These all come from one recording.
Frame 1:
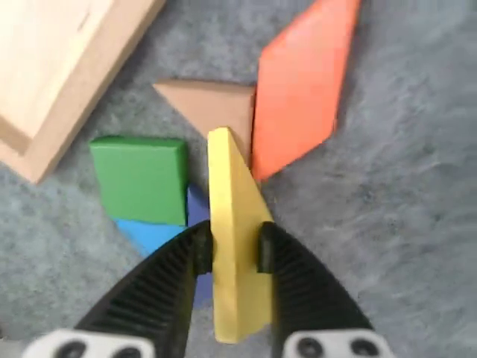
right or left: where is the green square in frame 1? left
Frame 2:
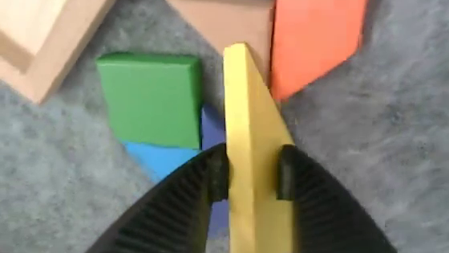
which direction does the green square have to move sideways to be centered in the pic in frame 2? right
